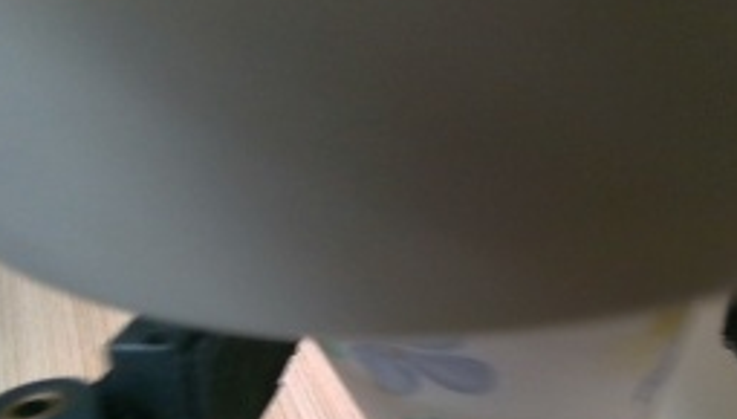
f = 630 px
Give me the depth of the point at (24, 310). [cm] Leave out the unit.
31.0
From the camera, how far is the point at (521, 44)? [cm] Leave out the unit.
3.7
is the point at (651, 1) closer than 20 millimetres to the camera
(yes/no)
No
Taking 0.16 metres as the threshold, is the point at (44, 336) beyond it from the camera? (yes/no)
Yes
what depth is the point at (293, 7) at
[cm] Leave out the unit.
3.9
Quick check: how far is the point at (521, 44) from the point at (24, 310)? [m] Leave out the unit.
0.323
